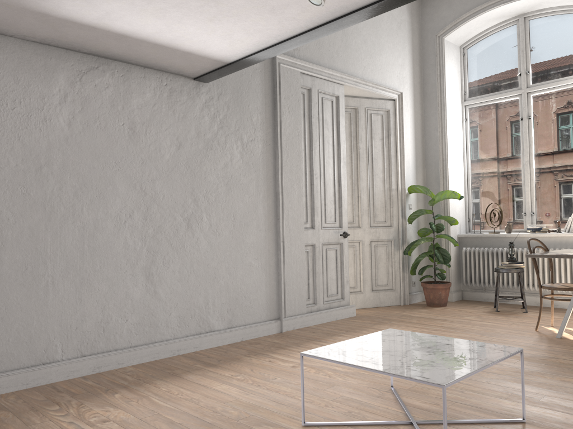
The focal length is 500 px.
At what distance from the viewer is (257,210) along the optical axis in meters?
5.00

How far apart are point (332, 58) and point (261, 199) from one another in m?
2.06

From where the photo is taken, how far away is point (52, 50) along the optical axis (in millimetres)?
3672

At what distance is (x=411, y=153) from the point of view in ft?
23.1

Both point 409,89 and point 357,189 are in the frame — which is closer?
point 357,189

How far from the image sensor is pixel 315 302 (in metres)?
5.59

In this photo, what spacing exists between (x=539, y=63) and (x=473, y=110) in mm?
1032

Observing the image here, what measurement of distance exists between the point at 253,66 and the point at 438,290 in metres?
3.69

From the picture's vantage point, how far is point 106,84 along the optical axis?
13.0ft

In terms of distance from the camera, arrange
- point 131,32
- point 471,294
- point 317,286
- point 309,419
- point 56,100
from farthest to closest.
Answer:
point 471,294, point 317,286, point 56,100, point 131,32, point 309,419

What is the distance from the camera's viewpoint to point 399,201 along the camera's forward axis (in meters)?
6.76

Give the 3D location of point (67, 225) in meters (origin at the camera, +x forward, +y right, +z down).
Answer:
(3.71, -1.64, 0.05)

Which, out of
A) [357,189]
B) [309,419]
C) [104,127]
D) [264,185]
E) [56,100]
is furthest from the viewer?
[357,189]

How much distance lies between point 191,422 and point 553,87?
6167mm

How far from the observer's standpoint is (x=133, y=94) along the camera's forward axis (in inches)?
162

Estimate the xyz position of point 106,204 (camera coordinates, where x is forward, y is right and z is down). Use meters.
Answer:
(3.92, -1.42, -0.12)

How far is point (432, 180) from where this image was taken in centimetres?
719

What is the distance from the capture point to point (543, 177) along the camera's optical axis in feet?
21.6

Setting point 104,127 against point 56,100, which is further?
point 104,127

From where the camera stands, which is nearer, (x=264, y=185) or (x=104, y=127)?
(x=104, y=127)

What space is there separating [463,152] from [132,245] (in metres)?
5.21

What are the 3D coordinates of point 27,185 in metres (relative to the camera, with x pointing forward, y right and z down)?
(3.52, -1.84, -0.23)

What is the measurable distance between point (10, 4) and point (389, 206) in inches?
196
